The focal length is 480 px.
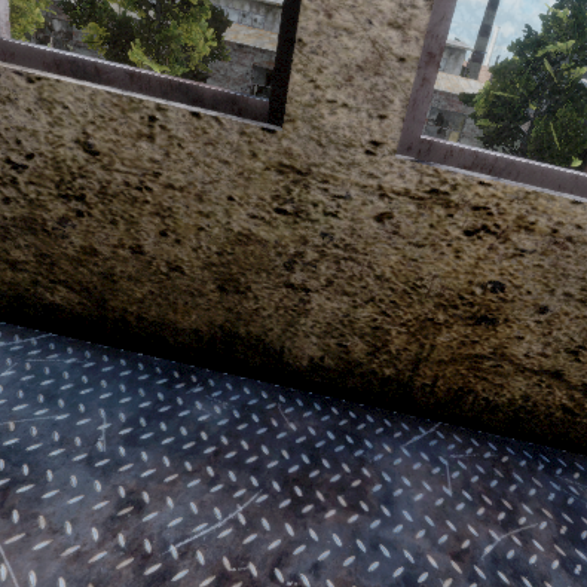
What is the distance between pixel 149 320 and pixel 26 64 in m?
0.89

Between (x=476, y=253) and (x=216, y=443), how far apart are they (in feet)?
3.31

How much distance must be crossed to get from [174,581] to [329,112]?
49.5 inches

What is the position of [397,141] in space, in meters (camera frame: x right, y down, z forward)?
(0.31, -0.45, 1.35)

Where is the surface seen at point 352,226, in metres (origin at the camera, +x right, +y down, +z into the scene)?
(0.20, -0.21, 1.49)

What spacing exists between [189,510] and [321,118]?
44.9 inches

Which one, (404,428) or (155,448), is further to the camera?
(404,428)

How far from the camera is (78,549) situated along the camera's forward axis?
3.99 ft

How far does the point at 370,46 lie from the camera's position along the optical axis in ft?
4.11

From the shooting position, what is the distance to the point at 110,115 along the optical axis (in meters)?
1.49

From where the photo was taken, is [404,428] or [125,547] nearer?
[125,547]

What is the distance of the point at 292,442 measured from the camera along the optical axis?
5.20ft

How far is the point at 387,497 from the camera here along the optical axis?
1439 millimetres

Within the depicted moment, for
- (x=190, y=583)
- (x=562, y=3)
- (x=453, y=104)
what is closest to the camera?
(x=190, y=583)

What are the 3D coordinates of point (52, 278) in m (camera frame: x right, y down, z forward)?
(-0.83, -0.06, 1.80)

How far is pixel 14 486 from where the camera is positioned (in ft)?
4.40

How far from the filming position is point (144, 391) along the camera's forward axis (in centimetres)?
171

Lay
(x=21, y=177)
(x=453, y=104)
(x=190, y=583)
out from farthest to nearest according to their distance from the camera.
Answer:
(x=453, y=104)
(x=21, y=177)
(x=190, y=583)

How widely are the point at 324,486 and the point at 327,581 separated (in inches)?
11.0

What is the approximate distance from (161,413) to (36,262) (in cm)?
70

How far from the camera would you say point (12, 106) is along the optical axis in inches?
60.8

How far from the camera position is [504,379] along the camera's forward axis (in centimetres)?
163

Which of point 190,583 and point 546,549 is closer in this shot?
point 190,583
